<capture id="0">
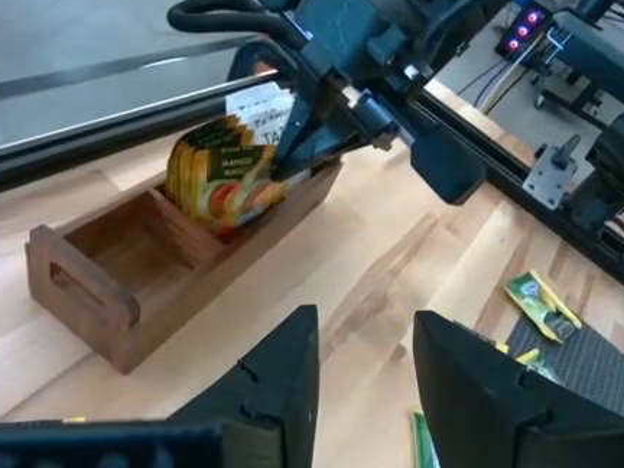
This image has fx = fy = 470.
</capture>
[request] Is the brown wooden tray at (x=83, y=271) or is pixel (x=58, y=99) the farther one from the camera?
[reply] Pixel (x=58, y=99).
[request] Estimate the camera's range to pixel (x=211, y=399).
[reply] About 2.6 in.
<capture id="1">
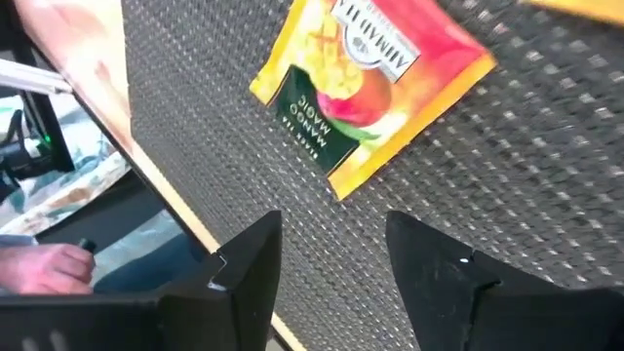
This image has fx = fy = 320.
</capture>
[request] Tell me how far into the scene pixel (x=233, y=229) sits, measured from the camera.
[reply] About 9.5 in.
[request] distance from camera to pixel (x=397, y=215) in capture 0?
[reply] About 18.9 in.
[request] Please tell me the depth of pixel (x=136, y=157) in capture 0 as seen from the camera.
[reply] About 15.6 in.
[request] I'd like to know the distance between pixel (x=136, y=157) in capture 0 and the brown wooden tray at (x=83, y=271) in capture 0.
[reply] About 7.1 in.
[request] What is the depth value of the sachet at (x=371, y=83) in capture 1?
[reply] About 4.3 in.
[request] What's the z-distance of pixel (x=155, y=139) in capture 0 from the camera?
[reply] About 16.5 in.
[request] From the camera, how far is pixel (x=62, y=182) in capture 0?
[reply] About 13.8 in.
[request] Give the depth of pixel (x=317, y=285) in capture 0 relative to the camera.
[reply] About 14.8 in.
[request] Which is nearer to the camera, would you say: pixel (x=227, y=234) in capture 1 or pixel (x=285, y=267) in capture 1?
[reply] Pixel (x=285, y=267) in capture 1.
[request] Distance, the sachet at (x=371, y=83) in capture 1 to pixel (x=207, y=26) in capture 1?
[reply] About 3.8 in.
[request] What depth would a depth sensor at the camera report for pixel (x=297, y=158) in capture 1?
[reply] About 6.1 in.
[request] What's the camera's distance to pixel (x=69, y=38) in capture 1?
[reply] About 11.9 in.
